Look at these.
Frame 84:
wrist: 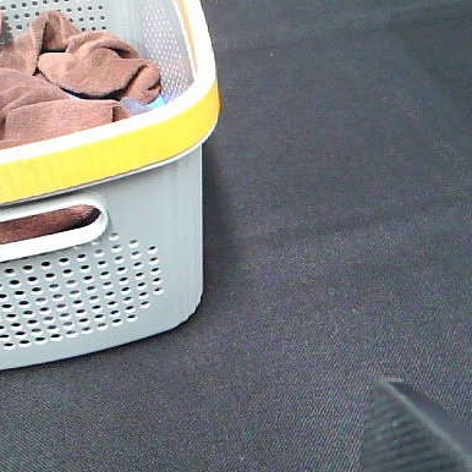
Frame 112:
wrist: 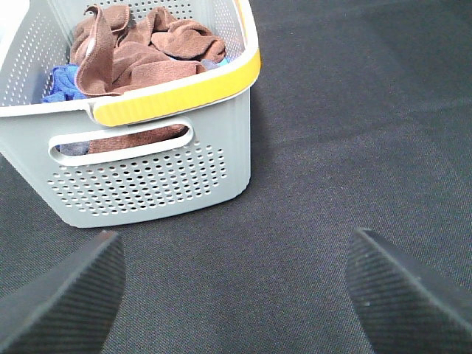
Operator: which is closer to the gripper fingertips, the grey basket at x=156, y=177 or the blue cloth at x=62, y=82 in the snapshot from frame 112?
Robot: the grey basket
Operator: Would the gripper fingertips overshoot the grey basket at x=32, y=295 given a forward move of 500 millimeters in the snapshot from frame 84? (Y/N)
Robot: Y
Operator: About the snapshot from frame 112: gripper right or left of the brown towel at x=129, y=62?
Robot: right
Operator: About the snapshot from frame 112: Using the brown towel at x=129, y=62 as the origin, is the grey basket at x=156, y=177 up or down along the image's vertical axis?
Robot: down
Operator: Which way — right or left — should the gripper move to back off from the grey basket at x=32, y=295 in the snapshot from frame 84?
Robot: right
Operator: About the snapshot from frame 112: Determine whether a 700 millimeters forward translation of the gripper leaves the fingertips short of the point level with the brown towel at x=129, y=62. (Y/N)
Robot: N
